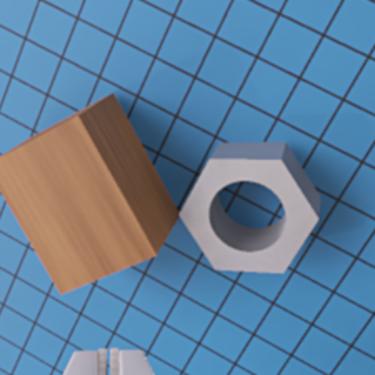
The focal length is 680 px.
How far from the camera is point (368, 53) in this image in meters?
0.182

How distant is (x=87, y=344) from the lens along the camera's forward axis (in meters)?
0.232

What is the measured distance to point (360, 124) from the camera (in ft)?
0.619

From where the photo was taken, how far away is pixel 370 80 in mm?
184

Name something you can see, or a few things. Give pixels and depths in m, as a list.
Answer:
- block (87,196): 0.180 m
- nut (240,239): 0.197 m

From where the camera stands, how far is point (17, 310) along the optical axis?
23.3cm
